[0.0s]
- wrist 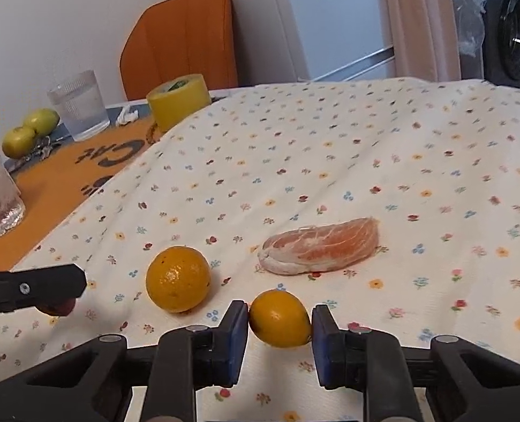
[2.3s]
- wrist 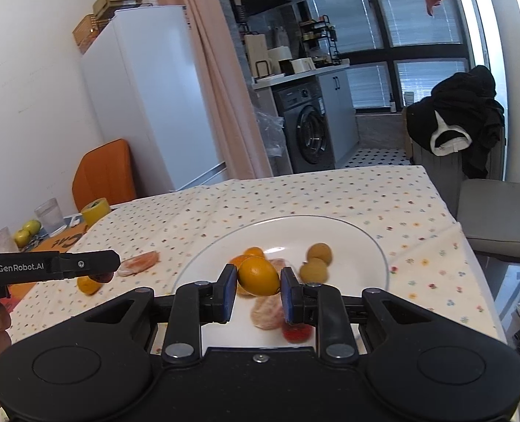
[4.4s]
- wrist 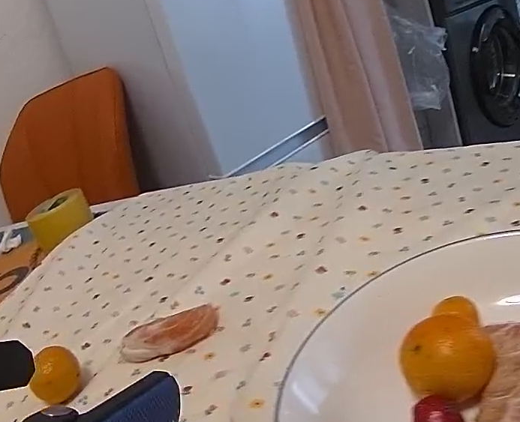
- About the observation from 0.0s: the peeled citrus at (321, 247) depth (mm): 219
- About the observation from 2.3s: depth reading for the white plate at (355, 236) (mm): 268
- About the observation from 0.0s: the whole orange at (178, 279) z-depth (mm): 219
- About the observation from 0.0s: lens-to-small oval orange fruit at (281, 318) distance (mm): 134
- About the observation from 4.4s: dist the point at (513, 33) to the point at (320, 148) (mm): 1029
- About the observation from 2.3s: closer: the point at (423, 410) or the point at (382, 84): point at (423, 410)
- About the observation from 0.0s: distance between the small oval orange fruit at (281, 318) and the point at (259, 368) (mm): 69
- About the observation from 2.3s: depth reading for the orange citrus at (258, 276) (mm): 131
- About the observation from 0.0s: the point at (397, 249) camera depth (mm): 226
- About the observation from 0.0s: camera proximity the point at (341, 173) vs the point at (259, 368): point at (259, 368)
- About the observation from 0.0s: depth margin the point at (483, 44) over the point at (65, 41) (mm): 178
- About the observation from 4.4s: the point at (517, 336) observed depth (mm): 231
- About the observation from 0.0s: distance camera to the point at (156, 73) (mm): 1168
